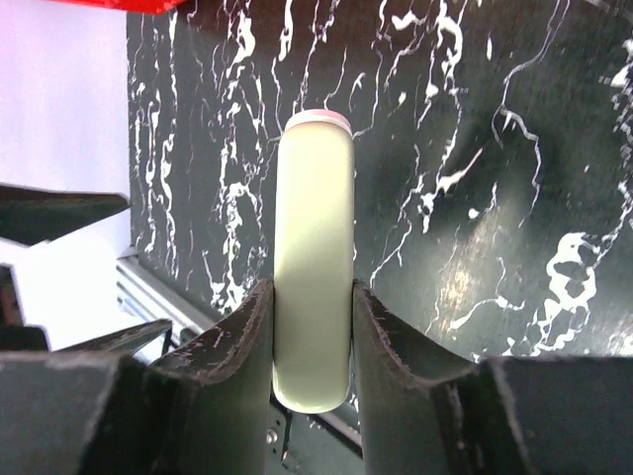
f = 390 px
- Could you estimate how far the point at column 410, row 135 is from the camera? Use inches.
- About 10.3 in from the camera.
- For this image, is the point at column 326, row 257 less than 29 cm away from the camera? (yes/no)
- yes
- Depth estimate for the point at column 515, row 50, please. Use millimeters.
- Looks like 212 mm.
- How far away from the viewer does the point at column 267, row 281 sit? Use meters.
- I'd estimate 0.144 m.
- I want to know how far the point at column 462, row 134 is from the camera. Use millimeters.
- It's 239 mm away.
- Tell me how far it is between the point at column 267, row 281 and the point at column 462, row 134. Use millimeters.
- I'd say 165 mm.
